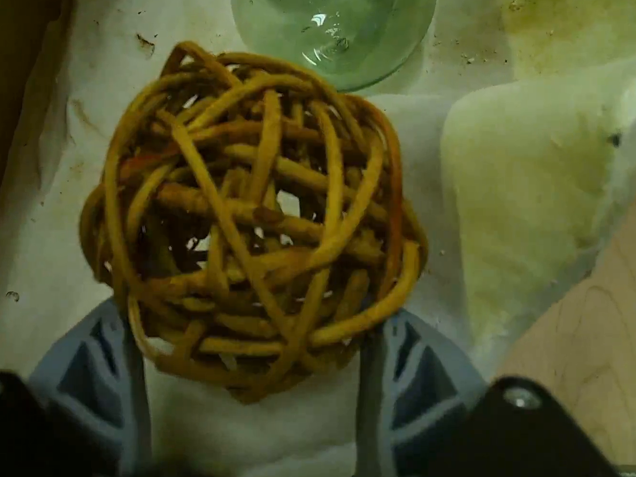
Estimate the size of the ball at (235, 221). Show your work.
True span ~ 7.1 cm
Opposite edges: (104, 166), (408, 294)
Span in pixels = sqrt((408 - 104)**2 + (294 - 166)**2) = 330 px
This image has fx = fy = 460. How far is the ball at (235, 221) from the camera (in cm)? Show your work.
Depth = focal length * true span / span in pixels = 460 * 7.1 / 330 = 9.9 cm
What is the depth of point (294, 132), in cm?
10.0
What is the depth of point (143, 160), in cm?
9.9
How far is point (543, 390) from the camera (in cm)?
7.6
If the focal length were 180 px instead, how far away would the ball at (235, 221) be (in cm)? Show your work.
Depth = focal length * true span / span in pixels = 180 * 7.1 / 330 = 3.9 cm
